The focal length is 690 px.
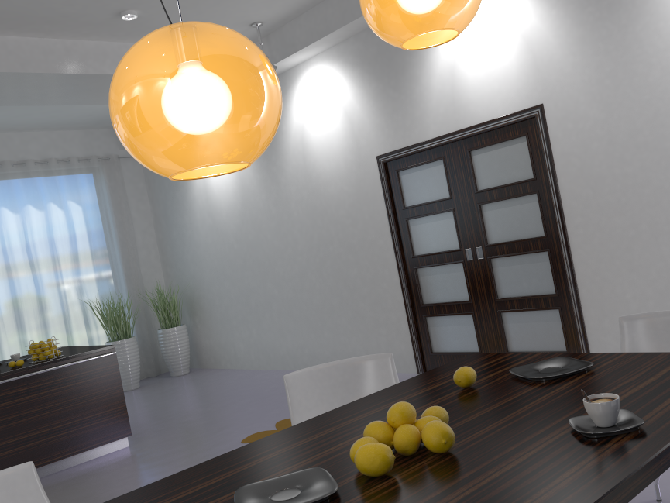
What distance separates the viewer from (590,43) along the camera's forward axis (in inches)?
187

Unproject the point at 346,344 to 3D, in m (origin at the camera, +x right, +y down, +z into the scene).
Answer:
(0.12, 0.96, 7.11)

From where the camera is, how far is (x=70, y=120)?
8.67 m

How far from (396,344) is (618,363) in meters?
4.41

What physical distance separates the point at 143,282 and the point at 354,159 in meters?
4.37

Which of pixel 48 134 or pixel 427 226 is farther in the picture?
pixel 48 134

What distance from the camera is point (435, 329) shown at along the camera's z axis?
20.4 ft

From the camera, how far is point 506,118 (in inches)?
209

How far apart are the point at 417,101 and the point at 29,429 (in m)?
4.09

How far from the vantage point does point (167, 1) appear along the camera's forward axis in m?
5.50

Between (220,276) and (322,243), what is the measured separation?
208cm

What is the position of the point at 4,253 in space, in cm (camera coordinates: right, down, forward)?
(-405, 3, 838)

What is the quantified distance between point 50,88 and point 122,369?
3781 millimetres

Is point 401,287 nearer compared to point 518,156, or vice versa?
point 518,156

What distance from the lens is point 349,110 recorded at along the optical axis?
6.57 meters

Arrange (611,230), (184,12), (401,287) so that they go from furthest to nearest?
1. (401,287)
2. (184,12)
3. (611,230)

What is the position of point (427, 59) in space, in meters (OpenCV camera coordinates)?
(0.78, -1.62, 5.80)

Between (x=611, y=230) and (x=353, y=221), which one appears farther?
(x=353, y=221)

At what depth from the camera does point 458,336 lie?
6042mm

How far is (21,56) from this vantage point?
18.5ft

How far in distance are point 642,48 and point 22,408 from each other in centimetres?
506

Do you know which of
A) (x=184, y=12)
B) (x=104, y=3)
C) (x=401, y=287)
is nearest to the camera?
(x=104, y=3)

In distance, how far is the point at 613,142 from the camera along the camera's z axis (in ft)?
15.5
